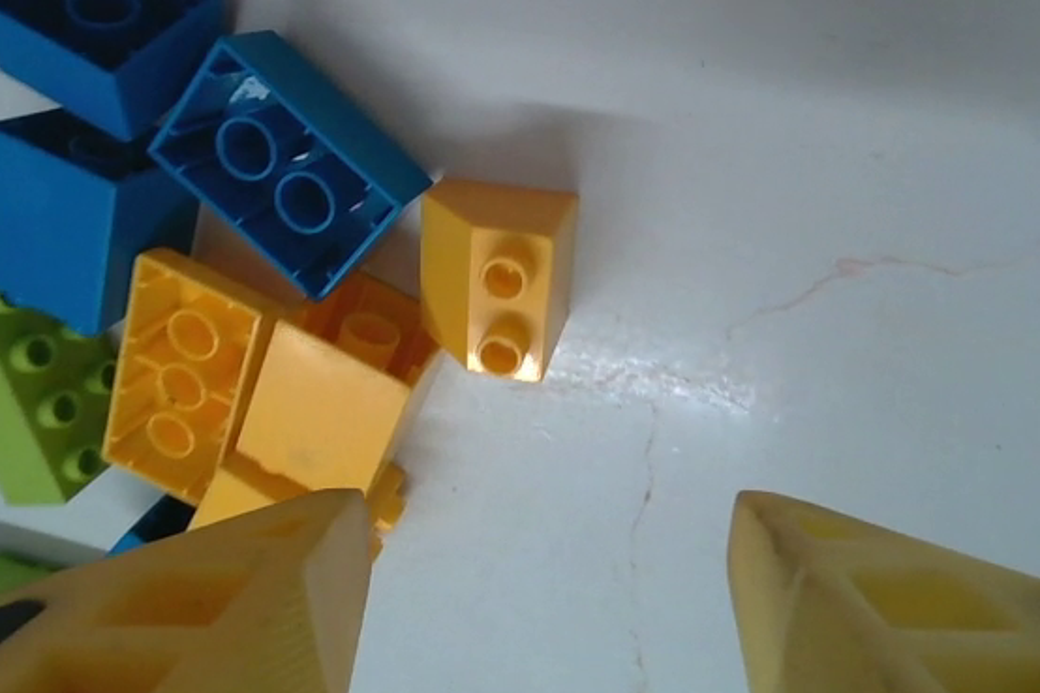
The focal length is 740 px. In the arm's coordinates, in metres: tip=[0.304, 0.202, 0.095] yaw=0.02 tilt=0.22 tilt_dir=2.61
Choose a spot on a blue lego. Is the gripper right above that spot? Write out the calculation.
Blue lego: pixel (96, 23)
Where the gripper would land: (617, 292)
Offset right in the image ~ -0.099 m
Offset up in the image ~ 0.059 m
Image right, in the arm's axes = (cos(yaw), sin(yaw)) = (cos(0.02), sin(0.02)) = (1.000, 0.020)
Image up, in the arm's axes = (-sin(yaw), cos(yaw)) = (-0.020, 1.000)
Move = offset right * image right + offset up * image up = -0.099 * (1.000, 0.020) + 0.059 * (-0.020, 1.000) = (-0.100, 0.057) m
New position = tip + move = (0.304, 0.202) + (-0.100, 0.057) = (0.204, 0.259) m
Length of the move = sqrt((-0.100)**2 + 0.057**2) = 0.115 m
Lined up (within 0.02 m)? 0.115 >= 0.02, so no
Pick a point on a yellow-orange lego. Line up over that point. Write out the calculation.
Yellow-orange lego: pixel (496, 258)
Where the gripper would land: (617, 292)
Offset right in the image ~ -0.020 m
Offset up in the image ~ 0.017 m
Image right, in the arm's axes = (cos(yaw), sin(yaw)) = (cos(0.02), sin(0.02)) = (1.000, 0.020)
Image up, in the arm's axes = (-sin(yaw), cos(yaw)) = (-0.020, 1.000)
Move = offset right * image right + offset up * image up = -0.020 * (1.000, 0.020) + 0.017 * (-0.020, 1.000) = (-0.020, 0.017) m
New position = tip + move = (0.304, 0.202) + (-0.020, 0.017) = (0.284, 0.219) m
Length of the move = sqrt((-0.020)**2 + 0.017**2) = 0.026 m
Lined up already (within 0.02 m)? 0.026 >= 0.02, so no
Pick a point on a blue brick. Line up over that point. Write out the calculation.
Blue brick: pixel (76, 198)
Where the gripper would land: (617, 292)
Offset right in the image ~ -0.108 m
Offset up in the image ~ 0.025 m
Image right, in the arm's axes = (cos(yaw), sin(yaw)) = (cos(0.02), sin(0.02)) = (1.000, 0.020)
Image up, in the arm's axes = (-sin(yaw), cos(yaw)) = (-0.020, 1.000)
Move = offset right * image right + offset up * image up = -0.108 * (1.000, 0.020) + 0.025 * (-0.020, 1.000) = (-0.108, 0.023) m
New position = tip + move = (0.304, 0.202) + (-0.108, 0.023) = (0.196, 0.225) m
Length of the move = sqrt((-0.108)**2 + 0.023**2) = 0.110 m
Lined up already (within 0.02 m)? 0.110 >= 0.02, so no
